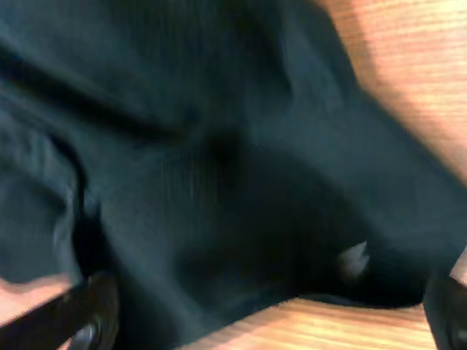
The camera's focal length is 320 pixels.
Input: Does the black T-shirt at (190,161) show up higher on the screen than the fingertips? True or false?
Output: true
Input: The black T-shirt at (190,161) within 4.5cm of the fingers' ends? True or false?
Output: false
